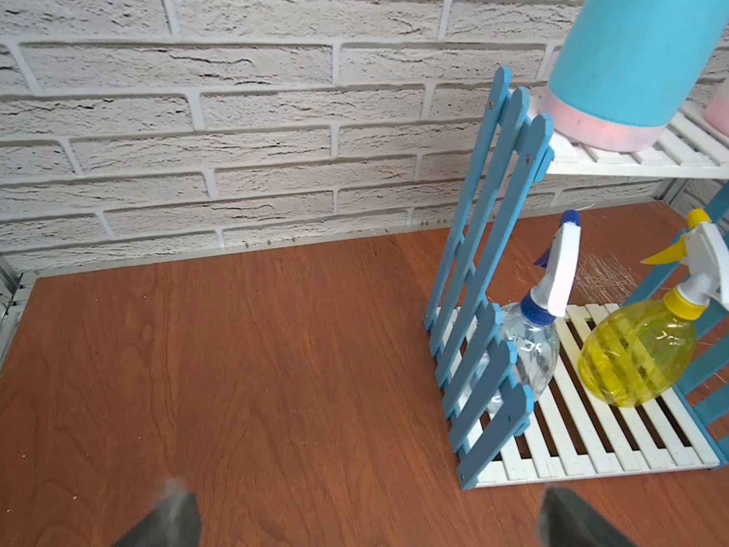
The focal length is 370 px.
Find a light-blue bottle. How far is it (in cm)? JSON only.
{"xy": [641, 42], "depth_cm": 20.7}
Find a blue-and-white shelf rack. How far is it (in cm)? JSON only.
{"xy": [692, 152], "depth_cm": 26.0}
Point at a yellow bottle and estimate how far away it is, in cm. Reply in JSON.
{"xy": [638, 351], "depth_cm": 38.6}
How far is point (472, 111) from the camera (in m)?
0.55
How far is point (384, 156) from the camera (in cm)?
56.1
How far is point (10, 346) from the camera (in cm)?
44.6
